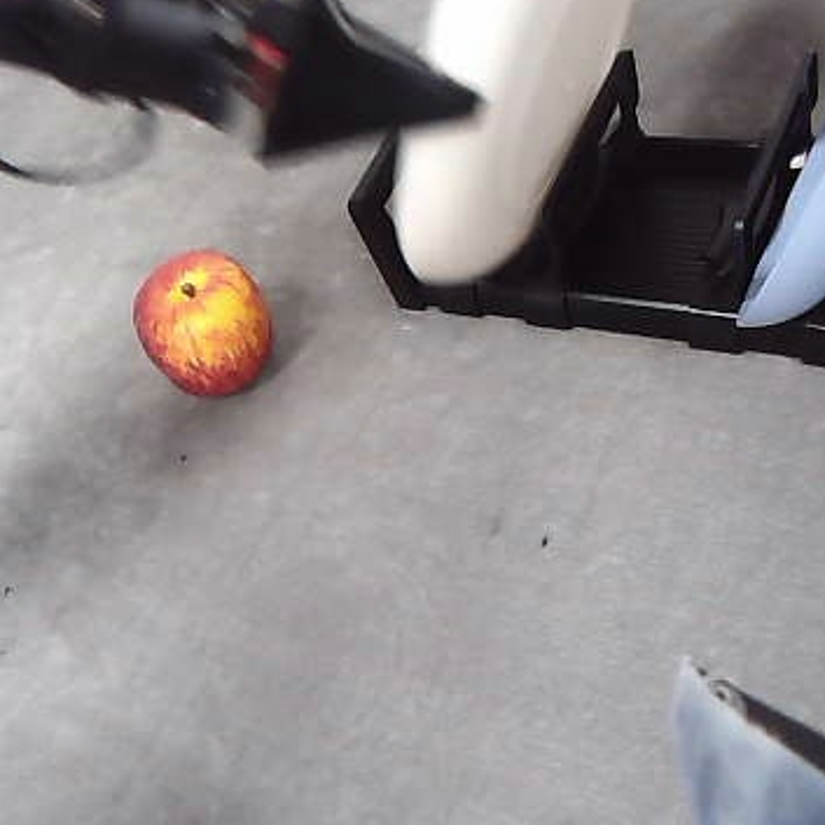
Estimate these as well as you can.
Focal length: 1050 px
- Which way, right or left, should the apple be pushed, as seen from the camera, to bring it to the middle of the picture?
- Right.
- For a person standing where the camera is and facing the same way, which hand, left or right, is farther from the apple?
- Right.
